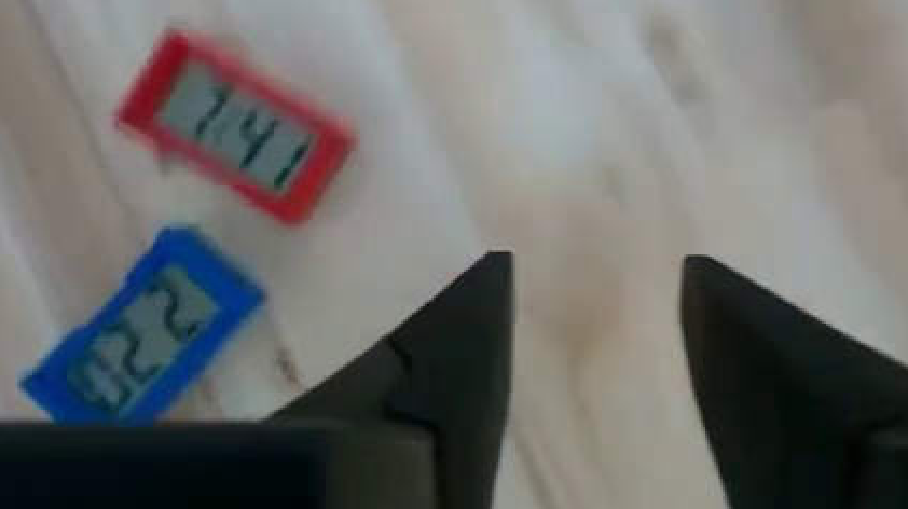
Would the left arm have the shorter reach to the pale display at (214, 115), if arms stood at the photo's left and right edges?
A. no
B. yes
B
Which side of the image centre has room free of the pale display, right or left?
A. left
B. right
B
